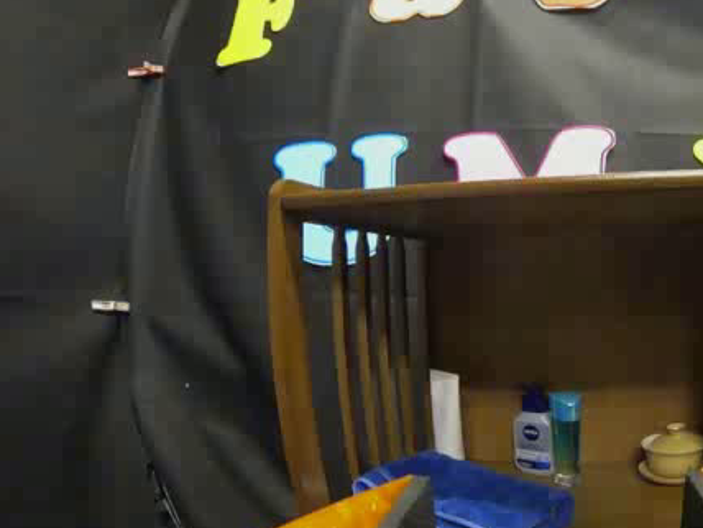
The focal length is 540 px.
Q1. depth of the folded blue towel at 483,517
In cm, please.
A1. approx. 42.5 cm

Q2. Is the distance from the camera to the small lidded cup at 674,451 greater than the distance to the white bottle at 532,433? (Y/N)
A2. N

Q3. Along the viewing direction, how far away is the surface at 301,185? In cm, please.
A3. approx. 45.8 cm

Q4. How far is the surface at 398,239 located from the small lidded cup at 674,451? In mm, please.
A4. approx. 443 mm

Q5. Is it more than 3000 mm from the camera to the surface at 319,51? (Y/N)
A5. N

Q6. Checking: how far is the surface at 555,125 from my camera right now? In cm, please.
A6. approx. 101.3 cm

